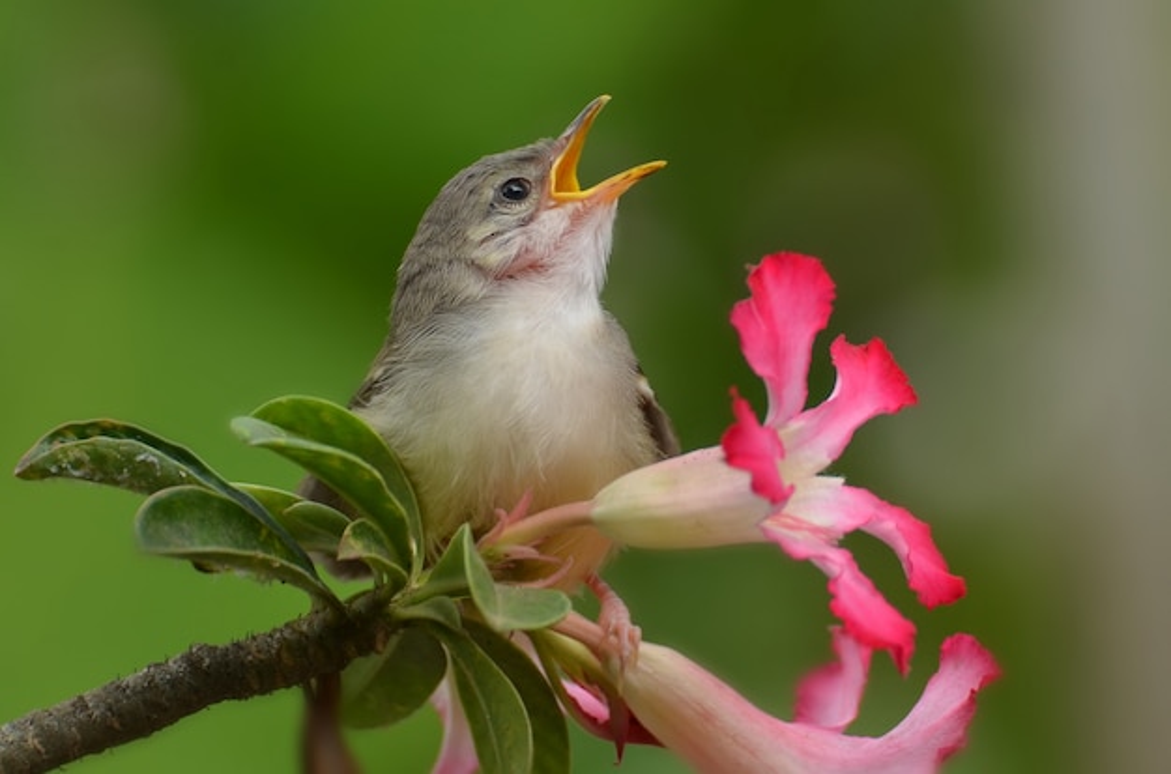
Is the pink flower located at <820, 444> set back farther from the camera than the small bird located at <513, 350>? No
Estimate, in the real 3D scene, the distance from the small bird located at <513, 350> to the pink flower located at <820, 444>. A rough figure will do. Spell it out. Seventy-four millimetres
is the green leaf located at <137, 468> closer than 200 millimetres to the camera No
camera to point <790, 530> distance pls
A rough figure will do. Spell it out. Three hundred fifteen millimetres
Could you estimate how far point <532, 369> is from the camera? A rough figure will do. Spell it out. Three hundred eighty-three millimetres
